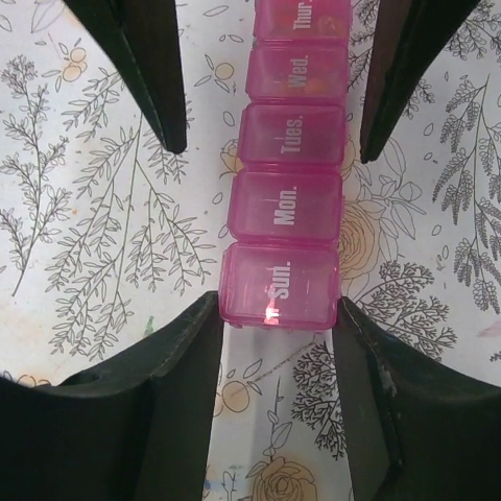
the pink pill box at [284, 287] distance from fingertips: 18 mm
